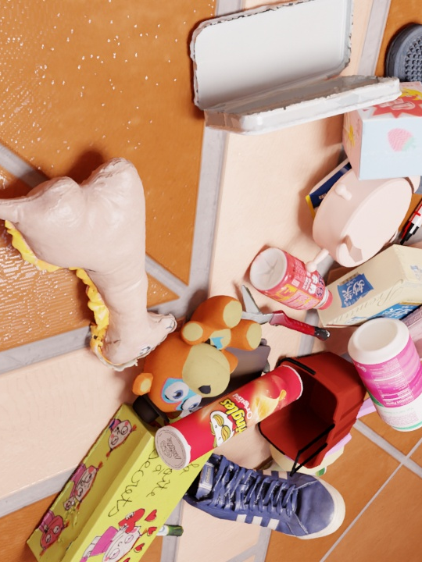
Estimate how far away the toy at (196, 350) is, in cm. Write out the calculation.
Opposite edges: (138, 411), (242, 309)
Actual size parallel to the image plane ≈ 17.2 cm
Apparent size = √((242 - 138)² + (411 - 309)²) = 146 px
Focal length ≈ 720 px
Distance from the camera = focal length · actual size / apparent size = 720 · 17.2 / 146 = 84.8 cm
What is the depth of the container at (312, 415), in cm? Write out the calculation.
Opposite edges: (329, 351), (294, 471)
Actual size parallel to the image plane ≈ 18.0 cm
Apparent size = √((329 - 294)² + (471 - 351)²) = 125 px
Distance from the camera = focal length · actual size / apparent size = 720 · 18.0 / 125 = 103.7 cm
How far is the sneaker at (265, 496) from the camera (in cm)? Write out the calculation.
Opposite edges: (194, 480), (344, 518)
Actual size parallel to the image plane ≈ 21.2 cm
Apparent size = √((344 - 194)² + (518 - 480)²) = 155 px
Distance from the camera = focal length · actual size / apparent size = 720 · 21.2 / 155 = 98.5 cm
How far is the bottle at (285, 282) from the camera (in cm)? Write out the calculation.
Opposite edges: (253, 260), (330, 304)
Actual size parallel to the image plane ≈ 11.5 cm
Apparent size = √((330 - 253)² + (304 - 260)²) = 89 px
Distance from the camera = focal length · actual size / apparent size = 720 · 11.5 / 89 = 93.0 cm
